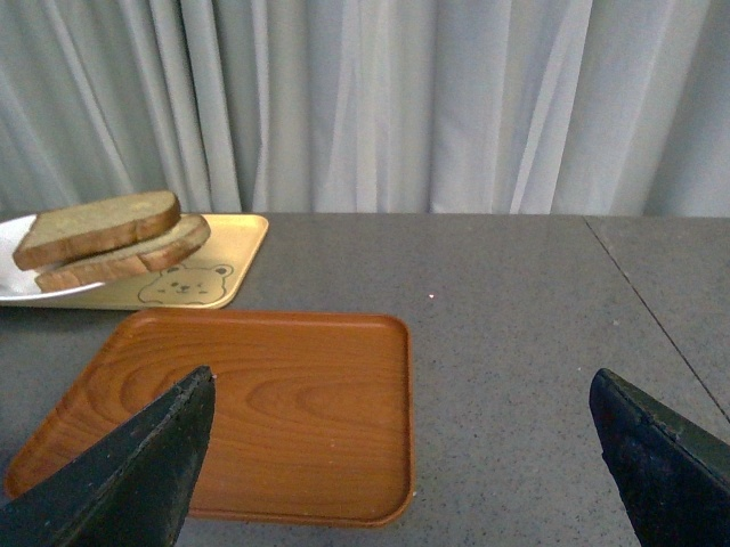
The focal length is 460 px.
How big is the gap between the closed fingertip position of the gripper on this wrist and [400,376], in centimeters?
33.6

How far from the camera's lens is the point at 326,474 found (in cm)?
34.5

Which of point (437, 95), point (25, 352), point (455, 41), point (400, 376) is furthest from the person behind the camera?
point (437, 95)

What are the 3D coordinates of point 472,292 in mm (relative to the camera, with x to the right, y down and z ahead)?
(128, 16, 542)

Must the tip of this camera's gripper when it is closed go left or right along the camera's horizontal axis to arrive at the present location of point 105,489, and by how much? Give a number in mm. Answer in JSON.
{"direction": "left", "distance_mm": 45}

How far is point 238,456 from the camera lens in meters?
0.359

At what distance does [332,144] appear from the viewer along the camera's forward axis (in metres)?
0.651

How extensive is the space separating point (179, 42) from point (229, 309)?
0.367 meters

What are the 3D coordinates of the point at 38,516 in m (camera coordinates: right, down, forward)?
(-0.043, 0.031, 0.059)

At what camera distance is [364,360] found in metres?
0.446

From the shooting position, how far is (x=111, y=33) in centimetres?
60.8

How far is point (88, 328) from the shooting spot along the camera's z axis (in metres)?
0.496

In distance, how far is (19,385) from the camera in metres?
0.426

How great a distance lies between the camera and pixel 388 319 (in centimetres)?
48.4

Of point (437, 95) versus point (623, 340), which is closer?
point (623, 340)

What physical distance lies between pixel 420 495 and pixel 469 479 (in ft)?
0.132

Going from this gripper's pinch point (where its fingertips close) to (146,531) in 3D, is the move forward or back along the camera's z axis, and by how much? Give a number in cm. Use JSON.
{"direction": "back", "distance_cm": 2.6}

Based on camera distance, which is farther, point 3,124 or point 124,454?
point 3,124

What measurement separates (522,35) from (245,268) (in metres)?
0.449

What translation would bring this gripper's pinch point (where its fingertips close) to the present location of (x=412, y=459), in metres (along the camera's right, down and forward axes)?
(0.028, 0.117, 0.247)

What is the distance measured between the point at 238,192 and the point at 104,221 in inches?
11.88

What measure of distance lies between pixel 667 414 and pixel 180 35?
681 mm

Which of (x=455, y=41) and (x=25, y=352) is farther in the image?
(x=455, y=41)

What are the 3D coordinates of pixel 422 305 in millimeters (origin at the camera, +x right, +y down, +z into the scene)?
(65, 31, 521)

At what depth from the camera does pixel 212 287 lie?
1.828ft

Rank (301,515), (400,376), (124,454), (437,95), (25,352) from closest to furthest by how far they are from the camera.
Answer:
(124,454)
(301,515)
(400,376)
(25,352)
(437,95)

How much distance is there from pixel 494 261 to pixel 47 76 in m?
0.690
